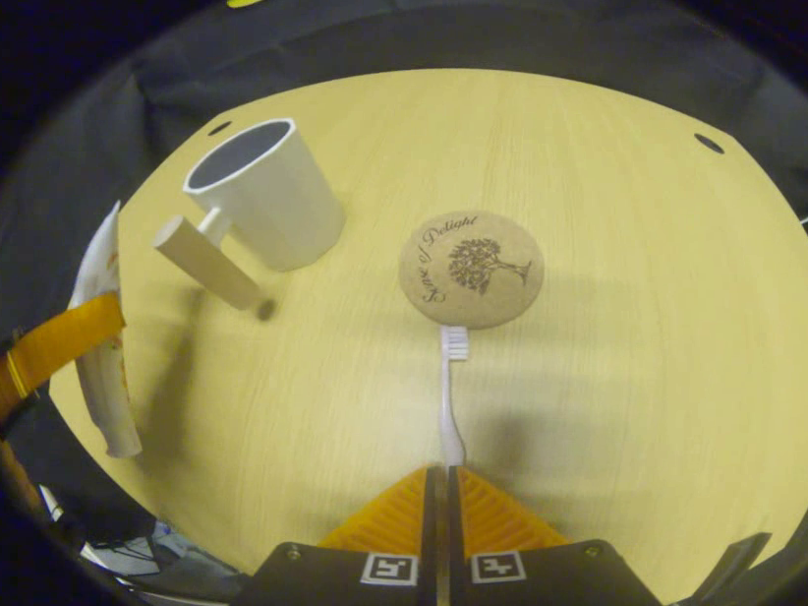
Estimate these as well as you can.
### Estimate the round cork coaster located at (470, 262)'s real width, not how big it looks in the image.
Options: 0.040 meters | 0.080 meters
0.080 meters

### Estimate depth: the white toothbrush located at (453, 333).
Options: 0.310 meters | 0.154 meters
0.154 meters

